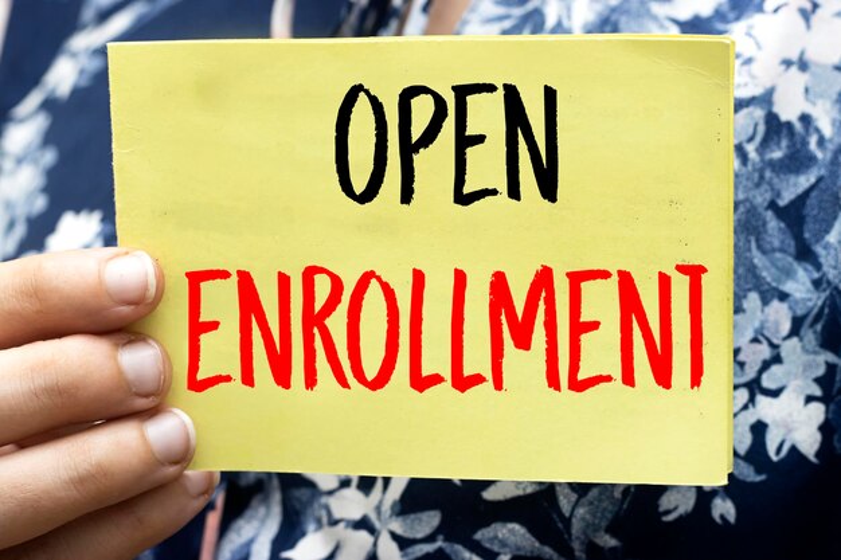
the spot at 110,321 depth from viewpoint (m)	0.267
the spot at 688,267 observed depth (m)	0.263
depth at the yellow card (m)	0.266
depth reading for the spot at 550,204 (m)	0.263
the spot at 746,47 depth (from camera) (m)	0.298
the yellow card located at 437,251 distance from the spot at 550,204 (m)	0.024
